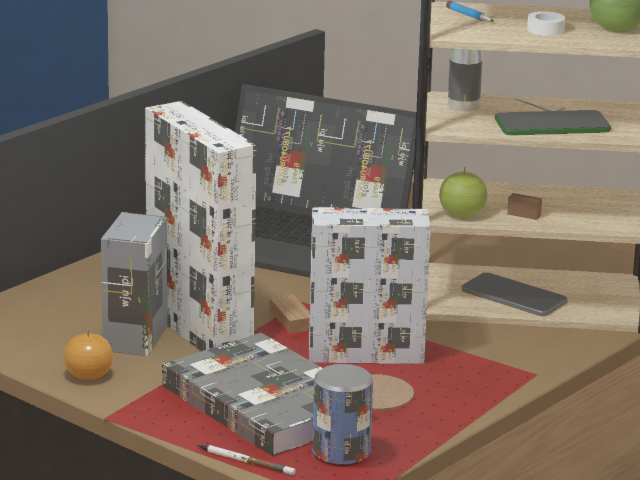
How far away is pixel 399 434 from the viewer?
2919 millimetres

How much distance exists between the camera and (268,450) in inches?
112.59

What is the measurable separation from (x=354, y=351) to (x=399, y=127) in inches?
20.92

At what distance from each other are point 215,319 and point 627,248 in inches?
107.82

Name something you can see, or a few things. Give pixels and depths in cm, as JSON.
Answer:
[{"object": "can", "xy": [342, 414], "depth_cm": 280.5}, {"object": "laptop", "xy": [320, 165], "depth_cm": 355.6}]

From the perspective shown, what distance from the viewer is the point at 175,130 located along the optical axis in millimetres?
3063

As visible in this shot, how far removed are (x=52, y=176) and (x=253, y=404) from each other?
0.634m

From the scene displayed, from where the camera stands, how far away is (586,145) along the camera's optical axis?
3.118m

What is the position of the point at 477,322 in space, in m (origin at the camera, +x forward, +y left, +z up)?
(3.237, -0.226, -0.118)

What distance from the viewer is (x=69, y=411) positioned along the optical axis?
298.3 cm

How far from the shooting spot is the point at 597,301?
3.292m

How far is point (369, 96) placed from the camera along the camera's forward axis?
18.992 ft

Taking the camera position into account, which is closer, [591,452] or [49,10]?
[591,452]

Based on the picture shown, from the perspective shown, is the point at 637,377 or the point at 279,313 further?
the point at 637,377

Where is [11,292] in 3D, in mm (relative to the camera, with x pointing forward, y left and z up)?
(3295, 450, -77)

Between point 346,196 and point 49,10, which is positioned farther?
point 49,10

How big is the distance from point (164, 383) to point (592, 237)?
640mm

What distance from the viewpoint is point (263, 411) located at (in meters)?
2.897
